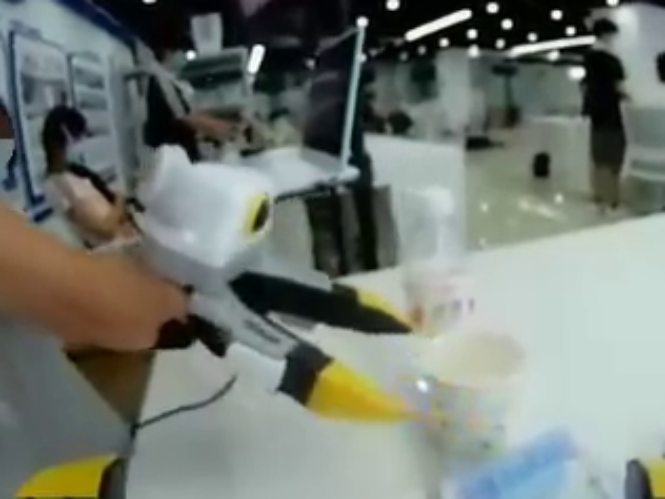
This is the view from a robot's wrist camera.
Q: Please tell me the depth of the spot at pixel <160, 26> as seen from the camera. In cm, please.
A: 446.8
Q: Is the camera closer to the spot at pixel <655, 272> than to the spot at pixel <415, 257>? (yes/no)
A: no
Q: Is the spot at pixel <87, 78> further away from the camera than the spot at pixel <306, 380>? (yes/no)
A: yes
Q: How far into the scene is the spot at pixel <198, 262>, counting from the camera? In cm, please.
A: 24.2
